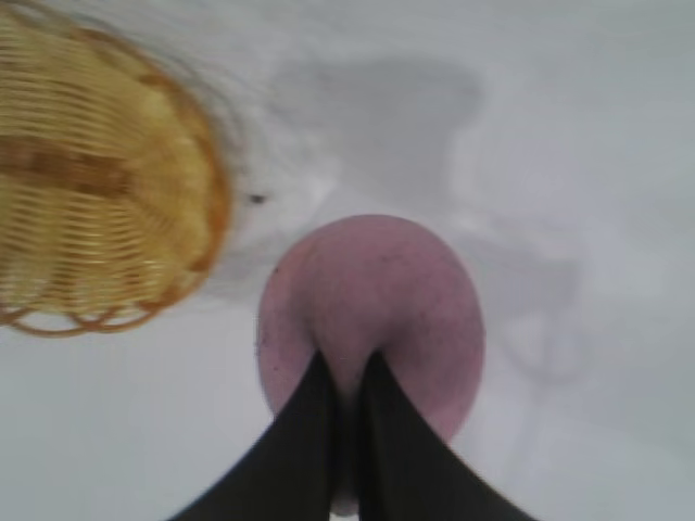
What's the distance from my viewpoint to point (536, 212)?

24 centimetres

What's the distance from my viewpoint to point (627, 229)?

24 centimetres

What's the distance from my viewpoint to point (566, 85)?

23 centimetres

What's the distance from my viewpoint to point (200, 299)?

25 centimetres

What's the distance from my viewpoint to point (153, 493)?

27 centimetres

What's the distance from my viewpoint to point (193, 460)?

27 centimetres

